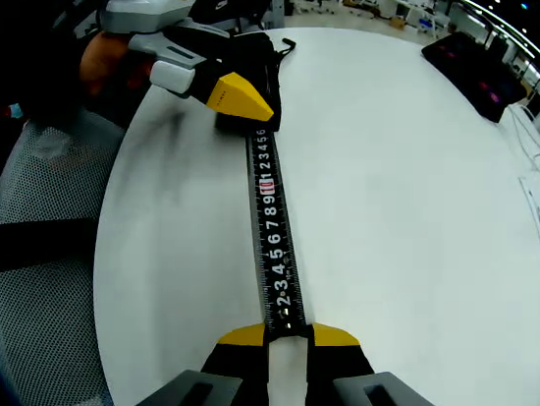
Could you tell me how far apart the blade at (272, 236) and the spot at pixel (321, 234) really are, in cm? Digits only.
3.9
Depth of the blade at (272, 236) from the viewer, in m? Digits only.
0.125
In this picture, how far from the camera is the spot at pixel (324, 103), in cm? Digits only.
20.3
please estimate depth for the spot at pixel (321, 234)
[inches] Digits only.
5.6
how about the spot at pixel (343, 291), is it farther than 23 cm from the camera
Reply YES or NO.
NO
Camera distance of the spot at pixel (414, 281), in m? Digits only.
0.118
